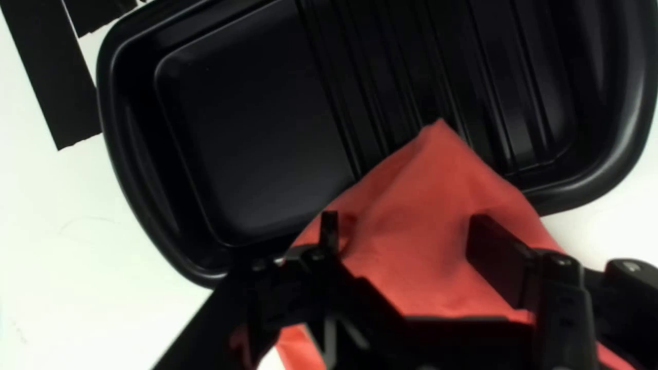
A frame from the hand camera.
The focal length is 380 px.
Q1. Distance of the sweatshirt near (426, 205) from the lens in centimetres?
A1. 16.2

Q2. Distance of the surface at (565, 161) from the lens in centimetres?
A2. 16.8

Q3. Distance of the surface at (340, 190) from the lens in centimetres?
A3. 21.1

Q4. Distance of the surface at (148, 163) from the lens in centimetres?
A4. 21.0

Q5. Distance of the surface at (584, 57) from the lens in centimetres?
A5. 15.9

